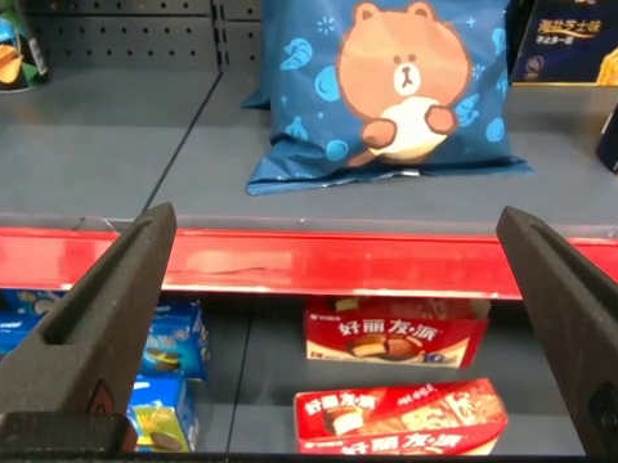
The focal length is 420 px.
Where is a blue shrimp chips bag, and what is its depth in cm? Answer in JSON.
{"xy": [390, 81], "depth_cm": 25.8}
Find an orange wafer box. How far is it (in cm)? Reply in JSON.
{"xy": [442, 418], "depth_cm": 47.9}
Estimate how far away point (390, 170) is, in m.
0.297
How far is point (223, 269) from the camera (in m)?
0.275
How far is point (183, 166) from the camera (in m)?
0.317
